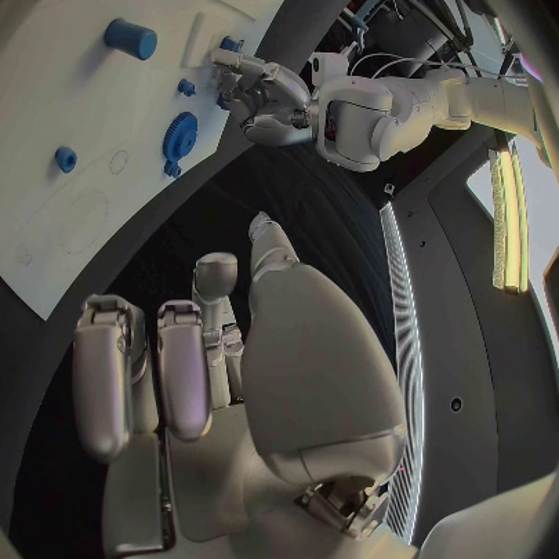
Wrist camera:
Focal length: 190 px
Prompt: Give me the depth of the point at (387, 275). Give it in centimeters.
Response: ~184.3 cm

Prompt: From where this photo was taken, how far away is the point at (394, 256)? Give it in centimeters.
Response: ~206.0 cm

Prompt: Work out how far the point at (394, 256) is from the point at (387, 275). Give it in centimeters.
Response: ~37.8 cm

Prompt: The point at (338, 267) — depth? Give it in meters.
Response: ~1.143 m

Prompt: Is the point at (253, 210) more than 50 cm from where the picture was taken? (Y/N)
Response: Y

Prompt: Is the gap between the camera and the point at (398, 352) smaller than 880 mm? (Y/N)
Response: N

